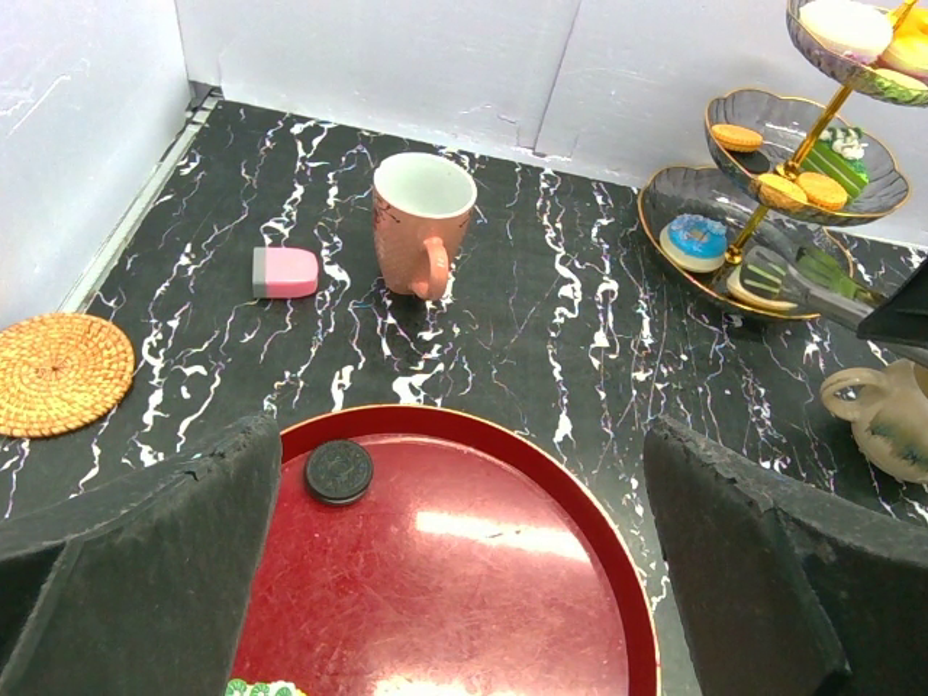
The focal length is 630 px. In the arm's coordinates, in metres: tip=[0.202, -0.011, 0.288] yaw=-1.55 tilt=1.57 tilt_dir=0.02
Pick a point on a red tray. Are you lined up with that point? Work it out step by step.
Red tray: at (453, 587)
Where the gripper would land if it went straight down: (368, 687)
Offset right in the image ≈ 0.048 m
Offset up in the image ≈ 0.060 m
Image right, in the arm's axes = (cos(yaw), sin(yaw)) = (cos(-1.55), sin(-1.55)) = (0.021, -1.000)
Image up, in the arm's axes = (-sin(yaw), cos(yaw)) = (1.000, 0.021)
Move = offset right × image right + offset up × image up = 0.048 × (0.021, -1.000) + 0.060 × (1.000, 0.021) = (0.061, -0.047) m
Target = tip + move = (0.202, -0.011) + (0.061, -0.047) = (0.263, -0.058) m
Distance to move = √(0.061² + (-0.047)²) = 0.077 m
Lined up (within 0.02 m)? 0.077 ≥ 0.02, so no
